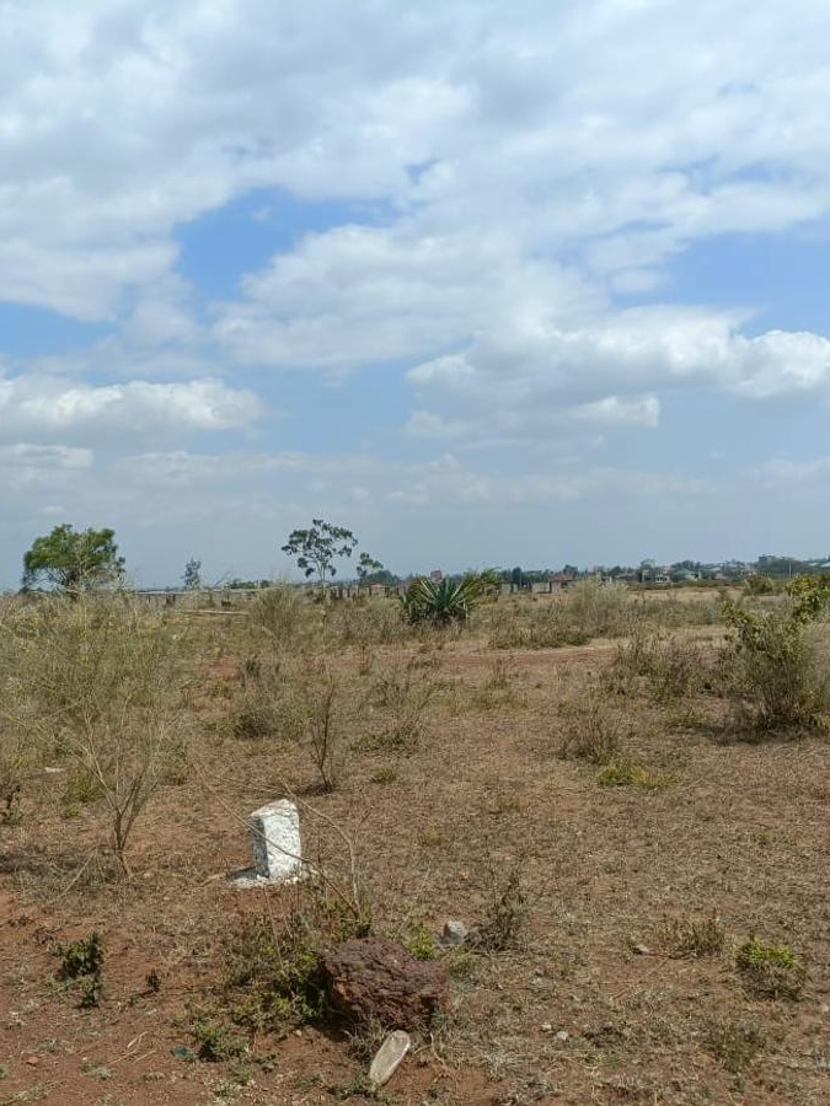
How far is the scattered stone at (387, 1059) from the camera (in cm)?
445.3
